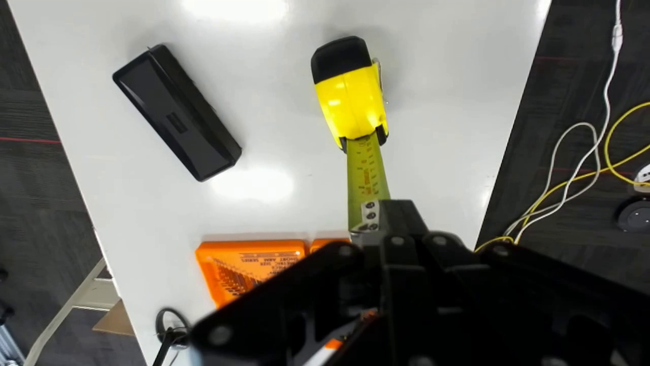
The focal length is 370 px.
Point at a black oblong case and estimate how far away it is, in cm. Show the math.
Location: (178, 114)
Edges: (157, 133), (202, 96)
Span in the image = sqrt((202 - 157)^2 + (133 - 96)^2) = 58 px
Actual span: about 5.3 cm
Distance = focal length * actual span / span in the image = 370 * 5.3 / 58 = 33.8 cm
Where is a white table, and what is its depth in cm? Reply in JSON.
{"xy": [437, 126], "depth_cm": 35.3}
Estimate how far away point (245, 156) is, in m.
0.381
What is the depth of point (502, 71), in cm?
32.4
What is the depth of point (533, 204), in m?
1.566
